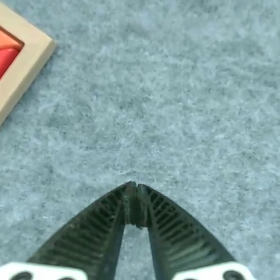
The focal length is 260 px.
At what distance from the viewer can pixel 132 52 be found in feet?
0.468

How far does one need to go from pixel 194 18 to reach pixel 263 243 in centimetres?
12.7

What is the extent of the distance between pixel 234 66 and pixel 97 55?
0.244ft

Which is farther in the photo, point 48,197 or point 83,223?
point 48,197

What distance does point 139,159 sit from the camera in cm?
14.2

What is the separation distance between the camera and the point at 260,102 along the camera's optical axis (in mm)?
140

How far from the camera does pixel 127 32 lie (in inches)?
5.63

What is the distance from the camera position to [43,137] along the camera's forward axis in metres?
0.144

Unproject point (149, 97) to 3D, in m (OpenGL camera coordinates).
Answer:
(0.005, 0.023, -0.142)

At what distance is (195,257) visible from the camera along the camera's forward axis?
83mm

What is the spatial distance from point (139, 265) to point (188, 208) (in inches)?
1.57

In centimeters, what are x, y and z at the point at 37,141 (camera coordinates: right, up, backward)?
(-5.4, -0.1, -14.4)

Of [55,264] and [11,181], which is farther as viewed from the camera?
[11,181]

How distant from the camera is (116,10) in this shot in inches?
5.65

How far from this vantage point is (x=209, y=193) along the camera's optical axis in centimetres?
14.0

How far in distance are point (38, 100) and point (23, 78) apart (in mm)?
14

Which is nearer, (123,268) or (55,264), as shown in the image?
(55,264)

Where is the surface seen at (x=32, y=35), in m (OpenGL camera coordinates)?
(-0.054, 0.053, -0.137)

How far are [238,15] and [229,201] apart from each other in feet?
0.332

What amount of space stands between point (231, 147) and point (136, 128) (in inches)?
2.07

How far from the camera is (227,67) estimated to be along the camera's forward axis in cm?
14.1
